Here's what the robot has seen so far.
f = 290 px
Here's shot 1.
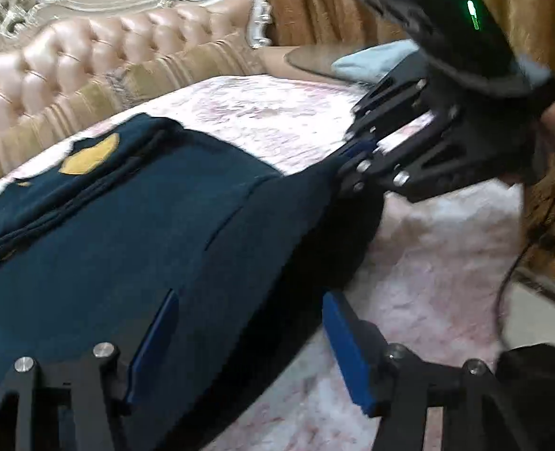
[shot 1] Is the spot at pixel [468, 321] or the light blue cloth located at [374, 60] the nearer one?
the spot at pixel [468, 321]

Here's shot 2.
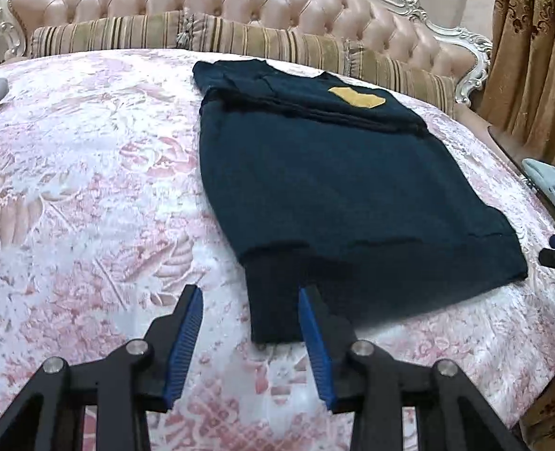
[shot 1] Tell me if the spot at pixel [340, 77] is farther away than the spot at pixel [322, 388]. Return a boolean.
true

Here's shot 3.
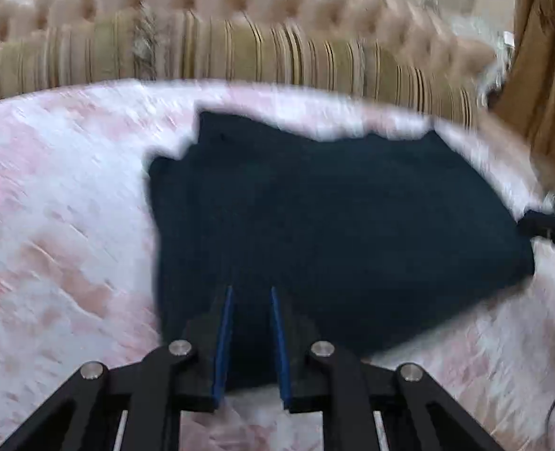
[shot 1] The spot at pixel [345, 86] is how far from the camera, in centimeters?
49.7 cm

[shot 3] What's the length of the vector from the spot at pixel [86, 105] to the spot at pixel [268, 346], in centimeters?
33.0 cm

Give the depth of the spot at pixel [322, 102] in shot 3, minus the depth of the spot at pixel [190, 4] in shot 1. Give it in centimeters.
-61.8 cm

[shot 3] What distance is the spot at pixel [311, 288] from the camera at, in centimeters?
15.3 cm

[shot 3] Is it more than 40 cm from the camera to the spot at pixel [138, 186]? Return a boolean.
false

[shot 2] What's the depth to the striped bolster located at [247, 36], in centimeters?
73.5 cm

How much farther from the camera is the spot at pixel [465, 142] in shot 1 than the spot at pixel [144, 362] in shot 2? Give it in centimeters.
4.3 cm

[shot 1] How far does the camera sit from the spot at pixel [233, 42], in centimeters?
98.0 cm

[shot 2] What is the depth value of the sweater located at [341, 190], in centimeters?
23.4 cm

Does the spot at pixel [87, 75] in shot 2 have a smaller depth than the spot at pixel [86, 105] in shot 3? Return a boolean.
false

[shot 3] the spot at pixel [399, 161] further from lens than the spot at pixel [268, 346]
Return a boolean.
true

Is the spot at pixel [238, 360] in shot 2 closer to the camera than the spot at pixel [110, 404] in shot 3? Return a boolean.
false

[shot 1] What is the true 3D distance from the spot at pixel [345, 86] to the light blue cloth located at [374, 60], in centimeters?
9.5 cm

